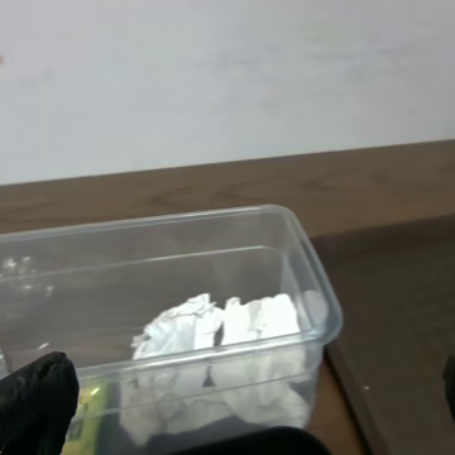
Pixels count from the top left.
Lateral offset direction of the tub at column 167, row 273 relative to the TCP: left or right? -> Left.
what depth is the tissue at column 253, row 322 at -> 11 inches.
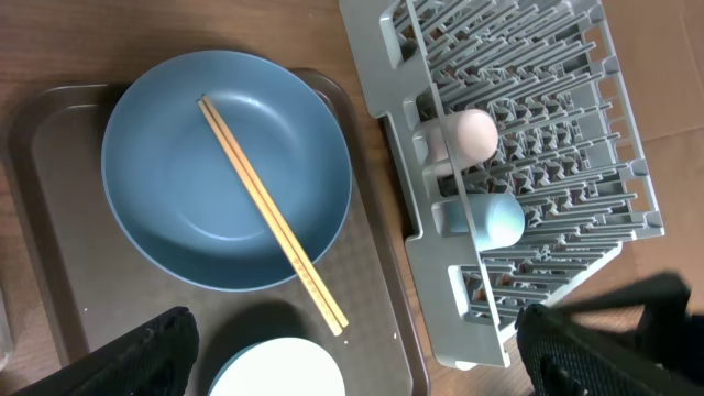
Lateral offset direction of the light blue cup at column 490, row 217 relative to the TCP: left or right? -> Right.
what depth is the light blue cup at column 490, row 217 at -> 15 inches.
